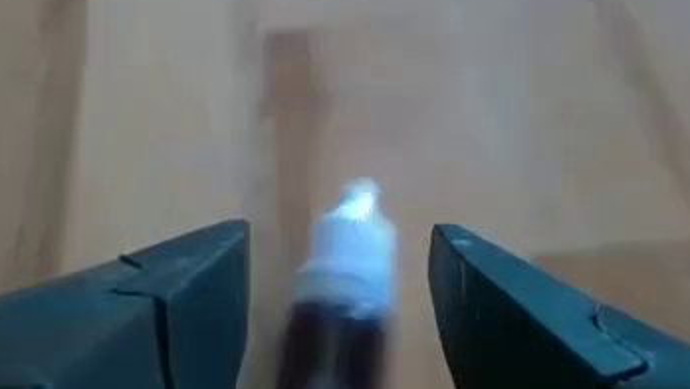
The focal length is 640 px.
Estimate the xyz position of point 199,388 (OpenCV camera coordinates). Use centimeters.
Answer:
(-1.6, 2.1, 7.3)

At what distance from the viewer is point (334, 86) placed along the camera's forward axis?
0.513 ft

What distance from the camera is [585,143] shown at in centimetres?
15.0

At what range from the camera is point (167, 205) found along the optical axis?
0.466ft

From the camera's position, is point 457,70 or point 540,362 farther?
point 457,70

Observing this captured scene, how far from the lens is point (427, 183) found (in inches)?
5.72

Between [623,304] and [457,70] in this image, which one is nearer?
[623,304]

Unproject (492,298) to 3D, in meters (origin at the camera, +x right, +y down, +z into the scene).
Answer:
(0.018, 0.013, 0.084)

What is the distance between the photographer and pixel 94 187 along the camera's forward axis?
144 millimetres

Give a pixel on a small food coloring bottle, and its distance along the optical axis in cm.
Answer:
(334, 326), 11.8 cm

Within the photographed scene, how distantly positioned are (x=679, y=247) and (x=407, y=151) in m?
0.059

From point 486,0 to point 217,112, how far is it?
0.076 m

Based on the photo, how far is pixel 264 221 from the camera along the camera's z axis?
14.1 centimetres

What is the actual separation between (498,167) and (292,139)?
4.7 centimetres

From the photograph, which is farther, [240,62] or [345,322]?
[240,62]

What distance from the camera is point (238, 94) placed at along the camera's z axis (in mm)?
155

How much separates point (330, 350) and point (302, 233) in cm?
3.1

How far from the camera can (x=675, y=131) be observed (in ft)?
0.496
